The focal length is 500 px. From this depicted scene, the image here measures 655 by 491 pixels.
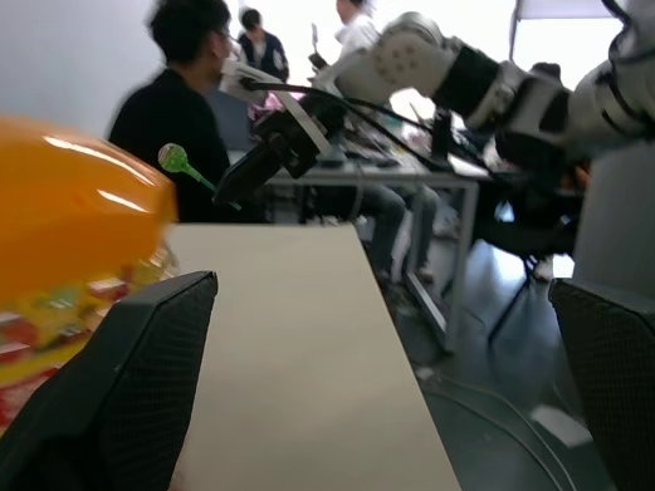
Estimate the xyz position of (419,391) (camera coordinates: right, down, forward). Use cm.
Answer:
(7.5, 11.9, 39.7)

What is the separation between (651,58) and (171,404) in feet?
1.184

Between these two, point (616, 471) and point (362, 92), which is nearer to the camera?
point (616, 471)

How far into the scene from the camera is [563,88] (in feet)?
1.250

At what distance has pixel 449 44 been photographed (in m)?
0.396

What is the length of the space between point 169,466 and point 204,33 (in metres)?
1.129

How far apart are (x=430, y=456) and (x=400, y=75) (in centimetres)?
29.3

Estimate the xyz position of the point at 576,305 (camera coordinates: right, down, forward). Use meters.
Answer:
(0.047, 0.011, 0.090)

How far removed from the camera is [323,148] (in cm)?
42.5

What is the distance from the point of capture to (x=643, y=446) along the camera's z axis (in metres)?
0.069

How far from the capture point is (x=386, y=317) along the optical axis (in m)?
0.521

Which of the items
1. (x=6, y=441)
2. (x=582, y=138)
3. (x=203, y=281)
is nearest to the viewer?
(x=6, y=441)

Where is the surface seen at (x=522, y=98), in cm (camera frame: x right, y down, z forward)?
(15.5, -11.7, 38.9)

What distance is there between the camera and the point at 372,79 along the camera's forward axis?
41.6 cm

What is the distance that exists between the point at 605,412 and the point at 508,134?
1.149 ft

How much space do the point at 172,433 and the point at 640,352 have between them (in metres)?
0.072

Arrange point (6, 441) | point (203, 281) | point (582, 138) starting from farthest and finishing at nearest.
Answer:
point (582, 138) → point (203, 281) → point (6, 441)

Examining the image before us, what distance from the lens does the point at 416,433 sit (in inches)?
13.69

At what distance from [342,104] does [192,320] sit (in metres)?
0.364

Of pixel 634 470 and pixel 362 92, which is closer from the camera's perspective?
pixel 634 470

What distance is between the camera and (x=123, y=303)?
7.7 cm

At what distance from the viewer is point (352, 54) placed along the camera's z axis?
0.420 meters
